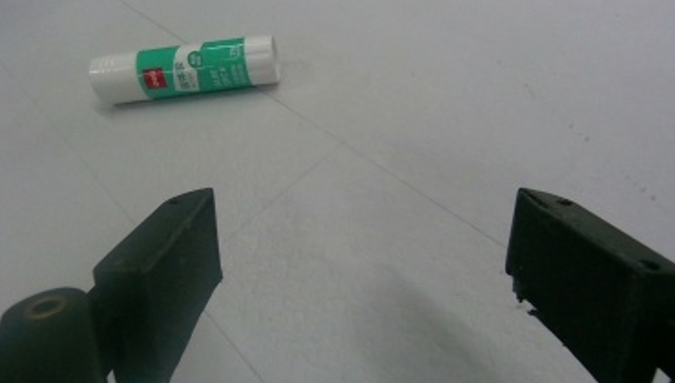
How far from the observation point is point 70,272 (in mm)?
158

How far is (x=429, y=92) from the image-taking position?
0.20m

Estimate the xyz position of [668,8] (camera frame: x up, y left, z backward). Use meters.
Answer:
(0.106, -0.191, -0.231)

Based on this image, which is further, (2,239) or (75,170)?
(75,170)

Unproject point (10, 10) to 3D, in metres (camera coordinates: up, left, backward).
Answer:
(0.142, 0.255, -0.300)

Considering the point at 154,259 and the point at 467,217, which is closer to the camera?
the point at 154,259

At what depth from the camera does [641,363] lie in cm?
6.7

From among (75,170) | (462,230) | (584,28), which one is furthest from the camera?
(584,28)

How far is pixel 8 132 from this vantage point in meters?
0.21

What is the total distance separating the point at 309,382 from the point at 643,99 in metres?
0.20

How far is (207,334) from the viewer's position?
0.14m

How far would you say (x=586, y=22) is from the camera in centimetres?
22.8

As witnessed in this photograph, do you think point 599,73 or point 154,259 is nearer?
point 154,259

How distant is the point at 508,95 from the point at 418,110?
1.78 inches

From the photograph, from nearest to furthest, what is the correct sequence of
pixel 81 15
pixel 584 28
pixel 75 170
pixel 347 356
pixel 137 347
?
pixel 137 347 < pixel 347 356 < pixel 75 170 < pixel 584 28 < pixel 81 15

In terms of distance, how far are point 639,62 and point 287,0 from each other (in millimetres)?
211

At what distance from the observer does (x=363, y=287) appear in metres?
0.14

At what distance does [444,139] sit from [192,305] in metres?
0.14

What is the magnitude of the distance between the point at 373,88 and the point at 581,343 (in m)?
0.16

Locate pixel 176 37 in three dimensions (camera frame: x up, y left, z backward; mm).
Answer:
(101, 106, -255)

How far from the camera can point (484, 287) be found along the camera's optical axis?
141 mm

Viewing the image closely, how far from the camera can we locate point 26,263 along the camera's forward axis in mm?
162
